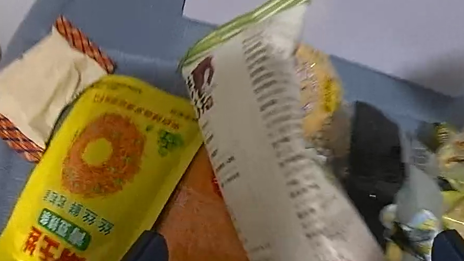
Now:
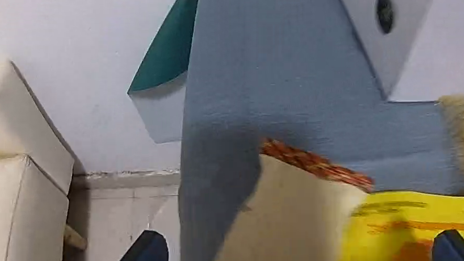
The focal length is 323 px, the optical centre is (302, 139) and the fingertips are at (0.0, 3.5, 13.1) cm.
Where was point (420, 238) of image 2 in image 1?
[117, 113]
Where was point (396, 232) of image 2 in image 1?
[105, 104]
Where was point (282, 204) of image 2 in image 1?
[44, 61]
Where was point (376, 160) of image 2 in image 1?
[137, 55]
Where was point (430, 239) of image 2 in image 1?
[123, 116]
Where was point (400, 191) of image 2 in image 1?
[129, 77]
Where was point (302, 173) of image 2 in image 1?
[68, 44]
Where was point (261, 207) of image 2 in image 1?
[29, 59]
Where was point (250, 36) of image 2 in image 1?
out of view
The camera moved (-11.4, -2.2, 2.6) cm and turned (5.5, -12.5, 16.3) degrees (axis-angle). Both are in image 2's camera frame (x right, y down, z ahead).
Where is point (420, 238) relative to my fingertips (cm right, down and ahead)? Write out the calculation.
Match in image 1: (117, 113)
Lens distortion: too large to triangulate
Depth ≈ 13.7 cm
Right of the camera ≈ 5.4 cm
Down from the camera ≈ 4.6 cm
From the fingertips = (right, down, depth) - fingertips = (5.4, 4.6, 13.7) - (0.0, 3.5, 13.1) = (5.4, 1.1, 0.6) cm
Between the fingers? no
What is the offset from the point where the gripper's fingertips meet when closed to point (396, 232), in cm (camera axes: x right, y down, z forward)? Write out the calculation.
Match in image 1: (105, 104)
Lens distortion: too large to triangulate
Depth ≈ 14.1 cm
Right of the camera ≈ 4.3 cm
Down from the camera ≈ 4.3 cm
From the fingertips = (right, down, depth) - fingertips = (4.3, 4.3, 14.1) - (0.0, 3.5, 13.1) = (4.3, 0.8, 1.0) cm
Between the fingers? maybe
